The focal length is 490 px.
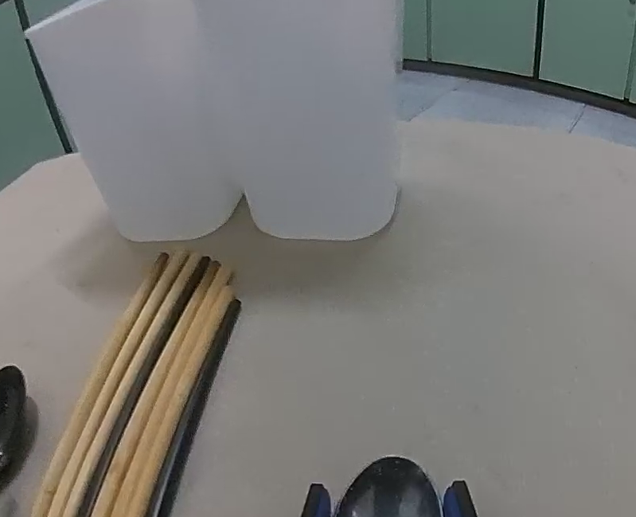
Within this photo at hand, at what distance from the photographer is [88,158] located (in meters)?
0.206

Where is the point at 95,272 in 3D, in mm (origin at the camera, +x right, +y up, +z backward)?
(-112, -2, -228)

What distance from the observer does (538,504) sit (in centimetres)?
10.7

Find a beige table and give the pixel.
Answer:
(586,323)

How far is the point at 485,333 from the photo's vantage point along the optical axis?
6.20 inches

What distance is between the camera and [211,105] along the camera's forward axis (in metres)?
0.184

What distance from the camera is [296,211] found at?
0.204 meters

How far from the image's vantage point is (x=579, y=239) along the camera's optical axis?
191 millimetres

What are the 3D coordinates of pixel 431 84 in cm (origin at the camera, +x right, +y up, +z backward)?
(42.7, 72.5, -186.9)

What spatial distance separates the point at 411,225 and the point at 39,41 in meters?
0.178

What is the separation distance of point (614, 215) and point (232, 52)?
18.2cm

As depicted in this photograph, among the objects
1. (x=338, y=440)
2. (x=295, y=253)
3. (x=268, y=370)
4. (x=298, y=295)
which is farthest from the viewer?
(x=295, y=253)

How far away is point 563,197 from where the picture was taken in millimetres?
218

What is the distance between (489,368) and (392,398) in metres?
0.033

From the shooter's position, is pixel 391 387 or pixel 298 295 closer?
pixel 391 387

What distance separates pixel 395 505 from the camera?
10.7 cm

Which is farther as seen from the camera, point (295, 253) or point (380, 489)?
point (295, 253)

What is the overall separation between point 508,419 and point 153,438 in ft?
0.362
